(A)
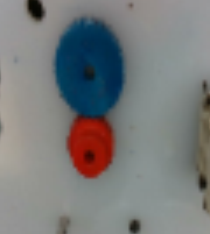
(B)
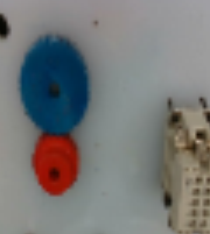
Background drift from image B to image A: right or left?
right
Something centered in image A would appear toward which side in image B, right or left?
left
